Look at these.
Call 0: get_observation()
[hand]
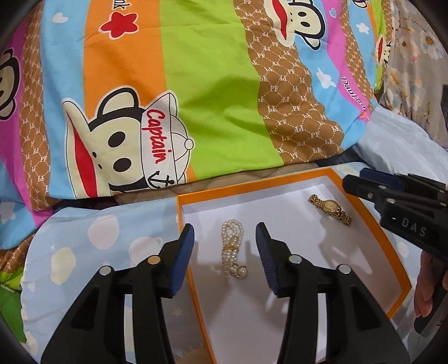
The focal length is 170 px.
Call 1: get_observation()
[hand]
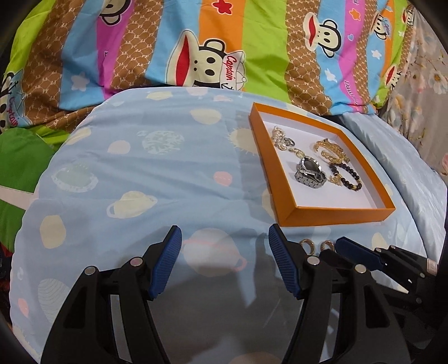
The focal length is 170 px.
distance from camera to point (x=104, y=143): 17.5 cm
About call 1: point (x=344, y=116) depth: 42.9 cm
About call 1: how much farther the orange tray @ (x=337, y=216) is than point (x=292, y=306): 4.0 cm
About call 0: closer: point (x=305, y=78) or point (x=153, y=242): point (x=153, y=242)
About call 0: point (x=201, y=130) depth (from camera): 26.2 cm
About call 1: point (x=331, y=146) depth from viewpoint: 27.5 cm
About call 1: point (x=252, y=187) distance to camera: 17.5 cm
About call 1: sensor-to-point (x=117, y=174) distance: 15.0 cm
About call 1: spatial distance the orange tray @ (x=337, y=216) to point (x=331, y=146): 19.2 cm
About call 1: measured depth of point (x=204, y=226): 13.6 cm
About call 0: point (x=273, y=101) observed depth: 27.5 cm
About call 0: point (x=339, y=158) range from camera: 29.7 cm
